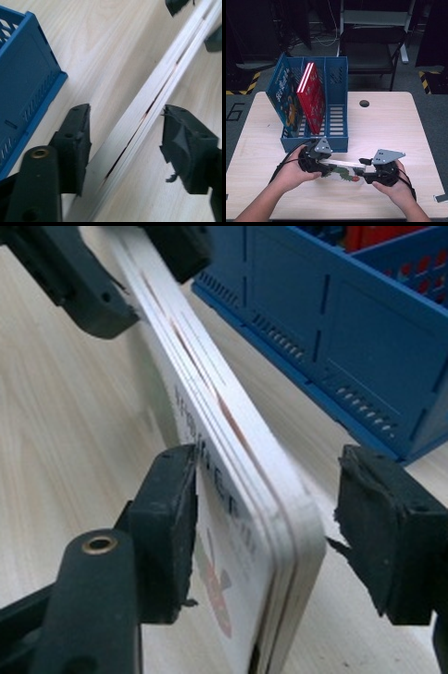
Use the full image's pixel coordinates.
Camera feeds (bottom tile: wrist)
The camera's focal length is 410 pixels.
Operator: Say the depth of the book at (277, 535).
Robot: 7.4 cm
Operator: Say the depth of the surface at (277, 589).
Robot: 7.6 cm
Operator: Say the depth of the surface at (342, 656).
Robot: 17.3 cm
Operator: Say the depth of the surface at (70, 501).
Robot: 23.1 cm
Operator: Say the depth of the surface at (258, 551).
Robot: 7.6 cm
